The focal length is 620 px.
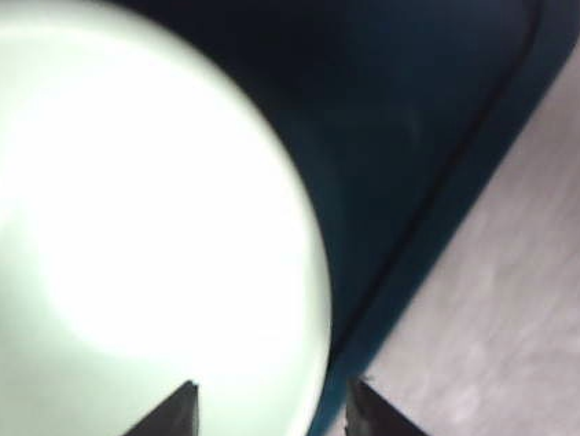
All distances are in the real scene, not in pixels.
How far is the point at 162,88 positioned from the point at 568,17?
0.356 ft

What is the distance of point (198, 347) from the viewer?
7.52 inches

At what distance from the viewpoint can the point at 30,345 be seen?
194 mm

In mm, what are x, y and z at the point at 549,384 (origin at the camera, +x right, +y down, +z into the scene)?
(79, 51, 191)

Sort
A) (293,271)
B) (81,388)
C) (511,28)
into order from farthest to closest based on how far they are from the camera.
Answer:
(81,388) > (511,28) > (293,271)

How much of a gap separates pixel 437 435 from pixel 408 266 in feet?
0.19

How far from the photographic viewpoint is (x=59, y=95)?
0.502ft

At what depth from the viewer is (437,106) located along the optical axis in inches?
7.09

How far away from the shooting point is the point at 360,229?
18.7 centimetres

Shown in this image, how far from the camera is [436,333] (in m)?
0.19

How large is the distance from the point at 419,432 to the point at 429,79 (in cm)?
11.0

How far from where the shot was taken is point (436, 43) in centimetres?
17.8

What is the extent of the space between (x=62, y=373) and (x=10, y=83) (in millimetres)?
97

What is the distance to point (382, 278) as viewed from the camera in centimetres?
18.8

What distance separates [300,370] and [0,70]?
0.308 feet

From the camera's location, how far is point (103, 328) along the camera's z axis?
0.20 m

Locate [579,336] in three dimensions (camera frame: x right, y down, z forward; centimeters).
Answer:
(8.6, 3.5, 18.8)

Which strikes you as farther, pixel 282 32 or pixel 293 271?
pixel 282 32

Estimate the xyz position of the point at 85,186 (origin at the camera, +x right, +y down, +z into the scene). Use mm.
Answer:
(-61, -9, 185)

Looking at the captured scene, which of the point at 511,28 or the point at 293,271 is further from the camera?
the point at 511,28

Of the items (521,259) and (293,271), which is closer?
(293,271)

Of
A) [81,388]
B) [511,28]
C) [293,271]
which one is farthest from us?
[81,388]

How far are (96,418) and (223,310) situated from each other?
5.5cm
